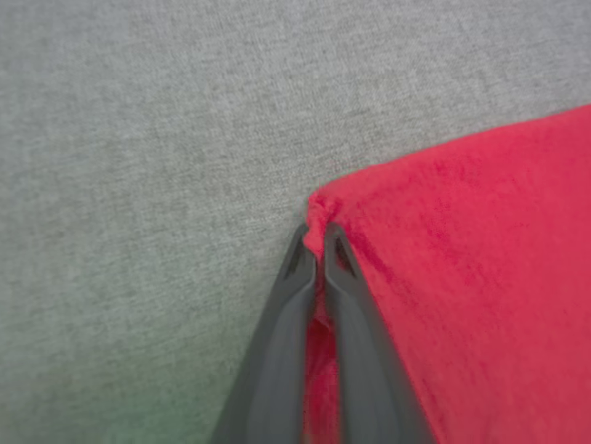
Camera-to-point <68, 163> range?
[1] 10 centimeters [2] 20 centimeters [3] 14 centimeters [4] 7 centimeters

1

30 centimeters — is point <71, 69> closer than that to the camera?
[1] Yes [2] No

1

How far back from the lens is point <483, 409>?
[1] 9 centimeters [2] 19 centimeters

1

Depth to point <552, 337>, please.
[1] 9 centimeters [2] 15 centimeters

1

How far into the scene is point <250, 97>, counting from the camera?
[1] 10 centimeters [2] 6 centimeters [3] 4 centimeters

1

